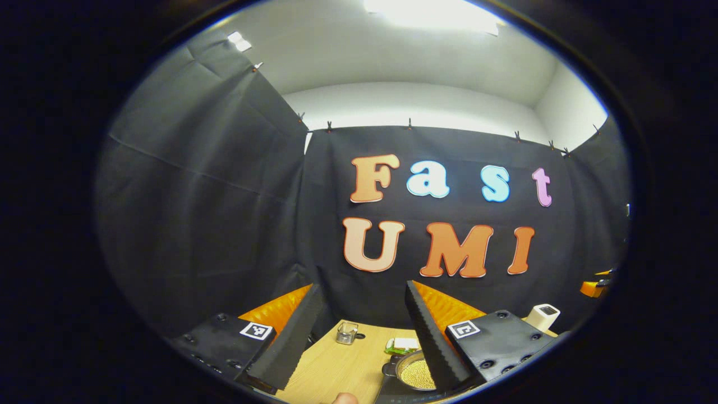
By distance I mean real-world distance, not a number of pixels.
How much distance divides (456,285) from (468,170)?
63.6 centimetres

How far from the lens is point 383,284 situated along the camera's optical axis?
31.48 inches

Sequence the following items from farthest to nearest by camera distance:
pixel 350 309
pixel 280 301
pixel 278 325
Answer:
pixel 350 309, pixel 280 301, pixel 278 325

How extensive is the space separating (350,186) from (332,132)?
48.0 centimetres

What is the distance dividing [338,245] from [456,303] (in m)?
0.881

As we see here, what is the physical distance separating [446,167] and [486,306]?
2.725ft

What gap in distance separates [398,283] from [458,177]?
2.152 feet

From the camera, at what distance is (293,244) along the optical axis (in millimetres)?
1032

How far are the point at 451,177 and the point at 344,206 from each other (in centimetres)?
57.6

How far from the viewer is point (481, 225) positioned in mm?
693

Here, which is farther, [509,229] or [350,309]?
[350,309]

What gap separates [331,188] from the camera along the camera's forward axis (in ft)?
3.340

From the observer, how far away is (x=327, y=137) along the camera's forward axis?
109.9cm

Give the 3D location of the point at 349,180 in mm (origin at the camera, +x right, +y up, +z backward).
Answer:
(-47, 145, -970)

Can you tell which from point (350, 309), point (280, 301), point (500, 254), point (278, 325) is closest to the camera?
point (278, 325)

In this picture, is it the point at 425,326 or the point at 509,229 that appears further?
the point at 509,229

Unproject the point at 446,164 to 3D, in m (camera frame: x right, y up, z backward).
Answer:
(0.444, 0.231, -0.810)

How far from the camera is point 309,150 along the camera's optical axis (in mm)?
1118

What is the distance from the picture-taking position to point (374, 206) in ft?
2.928

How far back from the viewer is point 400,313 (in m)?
0.752

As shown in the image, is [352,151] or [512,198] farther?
[352,151]

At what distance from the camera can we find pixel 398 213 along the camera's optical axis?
84.1 centimetres

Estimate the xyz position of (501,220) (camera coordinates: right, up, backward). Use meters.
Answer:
(0.690, -0.090, -0.657)
